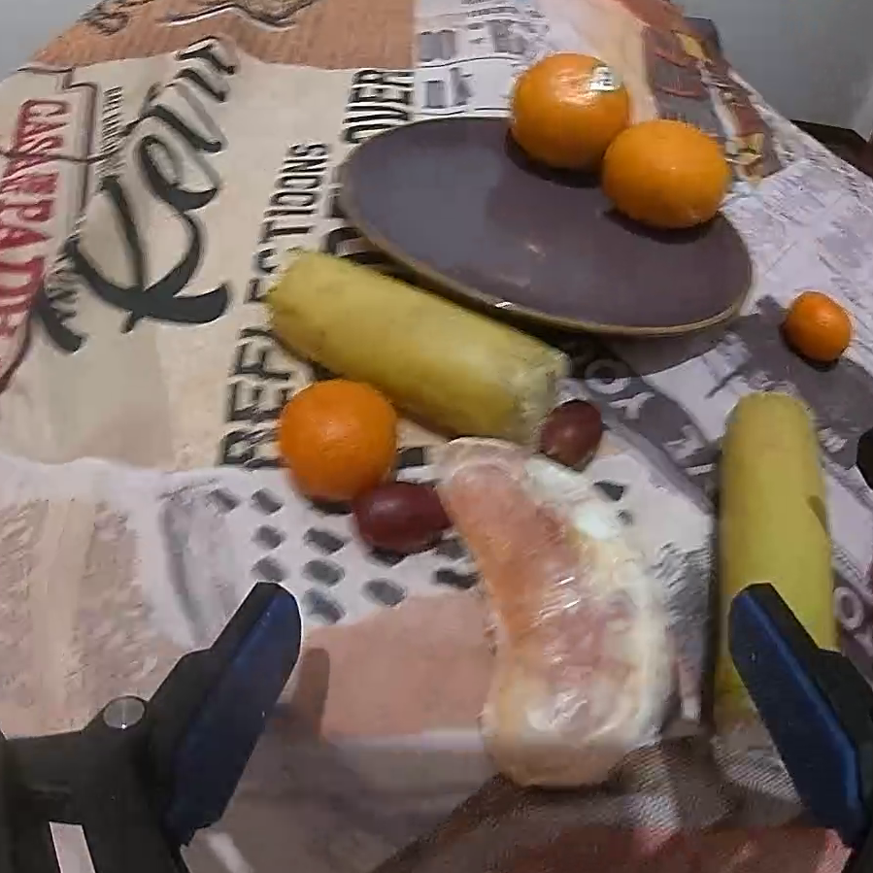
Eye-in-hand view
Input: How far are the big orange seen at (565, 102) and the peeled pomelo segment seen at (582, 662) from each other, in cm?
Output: Estimated: 26.3 centimetres.
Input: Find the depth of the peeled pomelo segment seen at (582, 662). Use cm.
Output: 13.9 centimetres, roughly.
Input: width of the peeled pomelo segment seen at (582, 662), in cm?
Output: The peeled pomelo segment seen at (582, 662): about 4.4 centimetres.
